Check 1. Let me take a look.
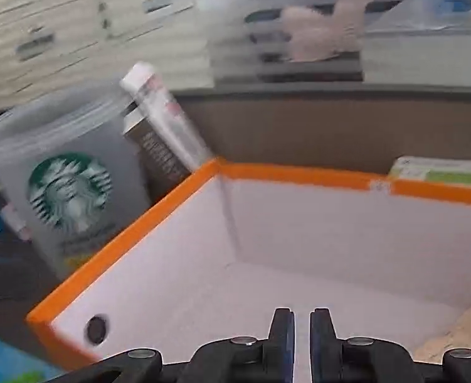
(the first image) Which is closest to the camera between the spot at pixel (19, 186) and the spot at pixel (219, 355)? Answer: the spot at pixel (219, 355)
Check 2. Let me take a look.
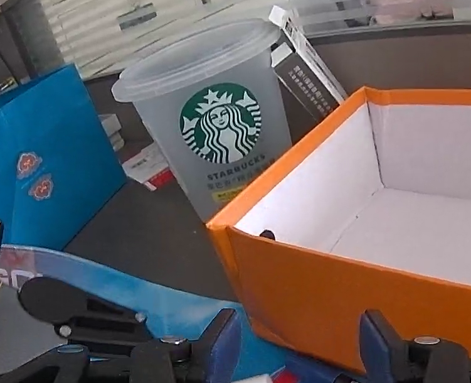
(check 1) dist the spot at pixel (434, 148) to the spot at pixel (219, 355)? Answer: It comes to 34.2 centimetres.
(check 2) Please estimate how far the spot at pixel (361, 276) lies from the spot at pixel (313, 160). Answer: Around 15.9 centimetres.
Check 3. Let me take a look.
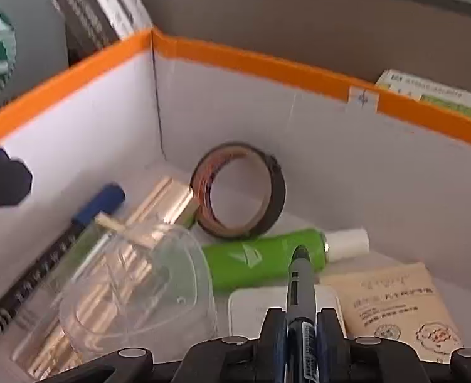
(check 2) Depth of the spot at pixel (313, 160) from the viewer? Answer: Roughly 35.3 centimetres.
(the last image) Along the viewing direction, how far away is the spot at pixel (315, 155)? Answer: The camera is 25.5 centimetres from the spot at pixel (315, 155).
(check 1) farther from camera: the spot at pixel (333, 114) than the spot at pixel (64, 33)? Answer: nope
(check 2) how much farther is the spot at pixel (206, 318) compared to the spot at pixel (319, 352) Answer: Around 10.2 centimetres deeper.
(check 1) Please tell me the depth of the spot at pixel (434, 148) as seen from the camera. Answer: That's 37.8 centimetres.
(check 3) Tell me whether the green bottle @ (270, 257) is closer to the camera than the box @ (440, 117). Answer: nope
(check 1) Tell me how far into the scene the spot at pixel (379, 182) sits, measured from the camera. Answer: Roughly 30.6 centimetres from the viewpoint.
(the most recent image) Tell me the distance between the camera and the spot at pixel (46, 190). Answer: Estimated at 26.1 centimetres.
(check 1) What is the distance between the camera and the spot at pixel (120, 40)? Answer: The depth is 51.2 centimetres.
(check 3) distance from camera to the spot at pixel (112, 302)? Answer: Maybe 20.9 centimetres.
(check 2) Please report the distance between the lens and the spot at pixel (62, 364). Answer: The depth is 8.3 centimetres.
